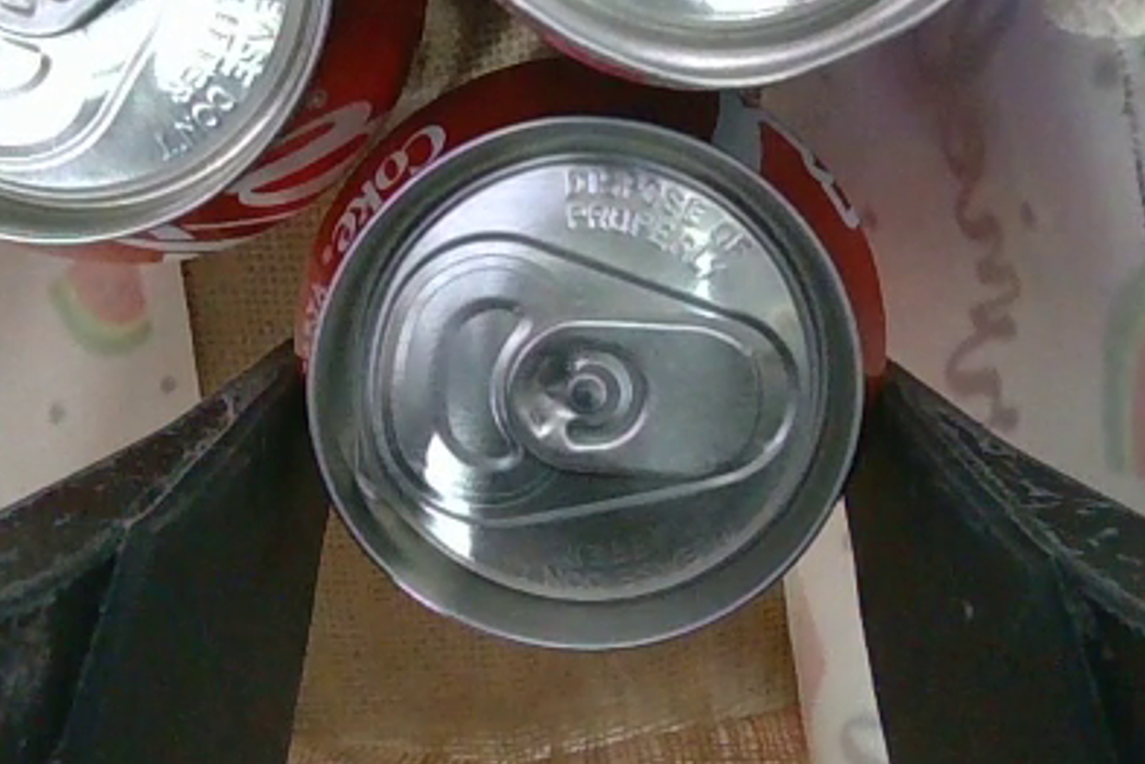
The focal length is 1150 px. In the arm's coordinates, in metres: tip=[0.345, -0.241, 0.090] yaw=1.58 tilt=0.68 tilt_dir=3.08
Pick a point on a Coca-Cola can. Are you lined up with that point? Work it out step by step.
Coca-Cola can: pixel (589, 330)
Where the gripper would land if lowered vertically: (618, 379)
Offset right in the image ~ -0.004 m
Offset up in the image ~ 0.017 m
Image right, in the arm's axes = (cos(yaw), sin(yaw)) = (cos(1.58), sin(1.58)) = (-0.009, 1.000)
Image up, in the arm's axes = (-sin(yaw), cos(yaw)) = (-1.000, -0.009)
Move = offset right * image right + offset up * image up = -0.004 * (-0.009, 1.000) + 0.017 * (-1.000, -0.009) = (-0.017, -0.004) m
Target = tip + move = (0.345, -0.241) + (-0.017, -0.004) = (0.328, -0.245) m
Length of the move = sqrt((-0.017)**2 + (-0.004)**2) = 0.017 m
Lined up (within 0.02 m)? 0.017 < 0.02, so yes
